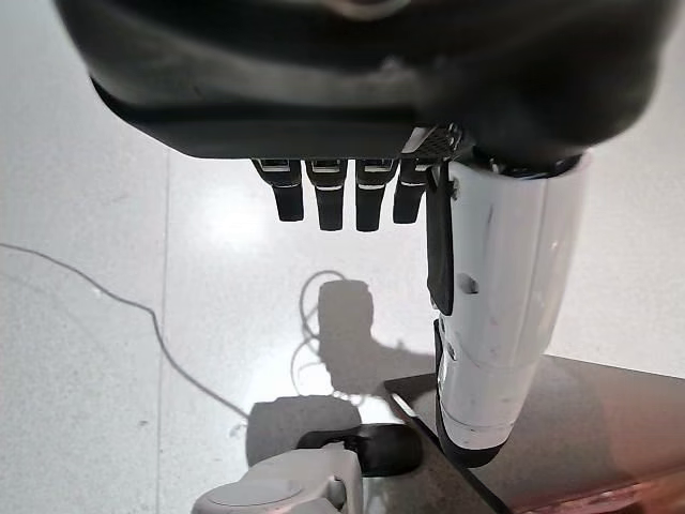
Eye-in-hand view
I need the actual distance from pixel 666,121 to pixel 132,408, not the on-screen one. I need it in millimetres. Spell it out.
Answer: nine hundred thirty-eight millimetres
Pixel 132,408 is less than 300 millimetres from camera, true? Reply YES or NO.
Answer: NO
how far away is pixel 168,362 from the camera in this shot
I need it in millimetres. Spell it out.
Answer: four hundred seventy-five millimetres
Checking: how far is pixel 48,315 from pixel 130,363, in millimetres? Spell it out.
Answer: one hundred forty-one millimetres
How far apart are pixel 356,418 and pixel 168,362 in real space, point to point, in millimetres? Spell it out.
Answer: two hundred sixty-seven millimetres
What's the distance from my viewpoint to pixel 130,363, in millimetres? Spell it out.
Answer: four hundred seventy-three millimetres
Identify whichever of pixel 666,121 and pixel 48,315 lies farther from the camera.
Answer: pixel 666,121
